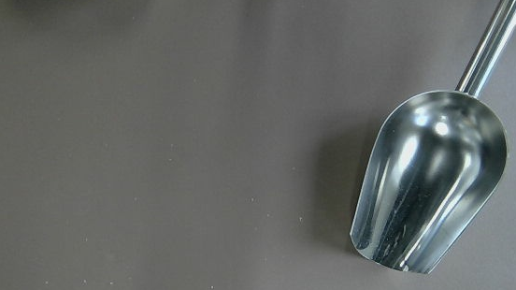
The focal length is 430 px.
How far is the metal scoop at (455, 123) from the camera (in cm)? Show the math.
Physical size ≈ 8.2 cm
Edges: (418, 94), (505, 163)
Size in the image = √((505 − 418)² + (163 − 94)²) = 111 px
Distance from the camera = focal length × physical size / size in the image = 430 × 8.2 / 111 = 31.8 cm
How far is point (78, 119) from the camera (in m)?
0.370
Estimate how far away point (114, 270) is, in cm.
36.3
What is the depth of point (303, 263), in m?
0.360
